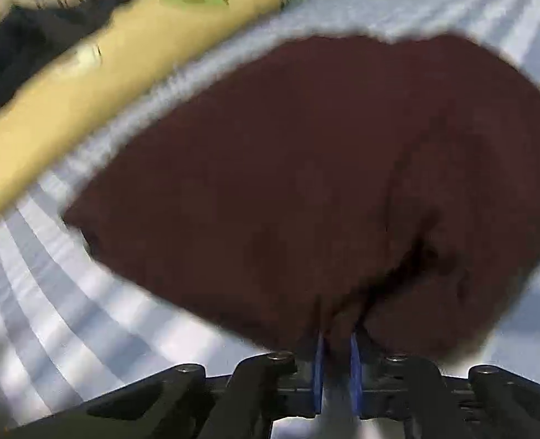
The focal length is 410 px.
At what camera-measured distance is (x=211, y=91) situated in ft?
1.244

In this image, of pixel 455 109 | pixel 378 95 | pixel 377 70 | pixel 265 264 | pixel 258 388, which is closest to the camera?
pixel 258 388

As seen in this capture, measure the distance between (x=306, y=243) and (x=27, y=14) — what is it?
92.2cm

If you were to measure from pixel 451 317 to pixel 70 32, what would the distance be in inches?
38.89

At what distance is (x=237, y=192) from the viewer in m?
0.245

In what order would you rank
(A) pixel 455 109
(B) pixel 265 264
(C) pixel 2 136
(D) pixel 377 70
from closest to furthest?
(B) pixel 265 264 → (A) pixel 455 109 → (D) pixel 377 70 → (C) pixel 2 136

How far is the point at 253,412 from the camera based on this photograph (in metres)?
0.072

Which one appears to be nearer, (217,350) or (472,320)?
(472,320)

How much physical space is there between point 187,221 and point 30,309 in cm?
19.2

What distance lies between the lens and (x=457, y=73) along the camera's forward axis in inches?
10.57

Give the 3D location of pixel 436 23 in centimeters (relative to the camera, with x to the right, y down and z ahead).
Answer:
(23.2, -29.4, 52.5)

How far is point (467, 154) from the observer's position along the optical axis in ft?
0.625

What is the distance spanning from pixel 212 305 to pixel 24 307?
0.236 metres

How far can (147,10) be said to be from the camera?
0.754 meters

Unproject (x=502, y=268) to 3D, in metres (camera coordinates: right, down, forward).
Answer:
(0.088, 0.018, 0.139)

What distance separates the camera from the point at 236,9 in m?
0.829

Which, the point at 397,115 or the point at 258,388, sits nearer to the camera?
the point at 258,388

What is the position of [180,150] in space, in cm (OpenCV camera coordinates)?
(-6.7, -5.1, 30.2)

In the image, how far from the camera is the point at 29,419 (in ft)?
0.708

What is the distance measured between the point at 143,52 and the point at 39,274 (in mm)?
493

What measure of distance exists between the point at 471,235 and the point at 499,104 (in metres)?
0.124

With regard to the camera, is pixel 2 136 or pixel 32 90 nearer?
pixel 2 136

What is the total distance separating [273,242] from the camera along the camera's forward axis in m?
0.192
